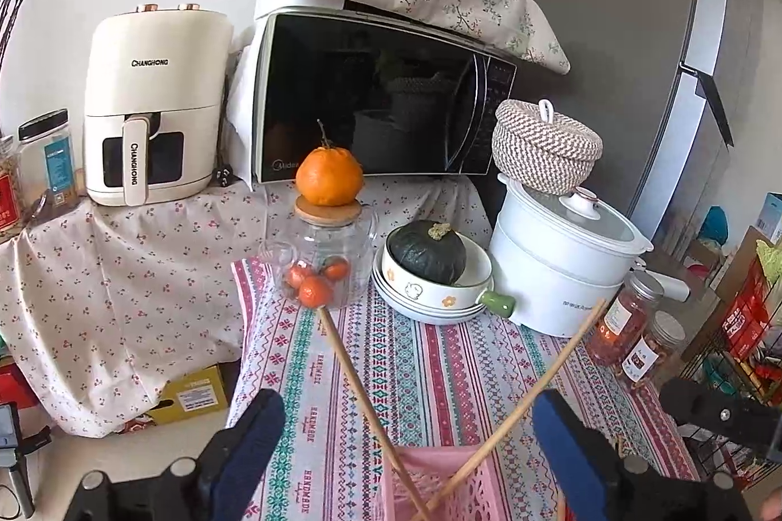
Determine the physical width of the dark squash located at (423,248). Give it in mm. approximately 71 millimetres
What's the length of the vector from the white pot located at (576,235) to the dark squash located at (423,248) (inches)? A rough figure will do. approximately 7 inches
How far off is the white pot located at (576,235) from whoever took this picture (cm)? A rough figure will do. approximately 38 centimetres
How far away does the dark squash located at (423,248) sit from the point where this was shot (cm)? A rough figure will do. approximately 42 centimetres
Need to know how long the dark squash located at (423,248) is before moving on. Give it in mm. approximately 103 millimetres
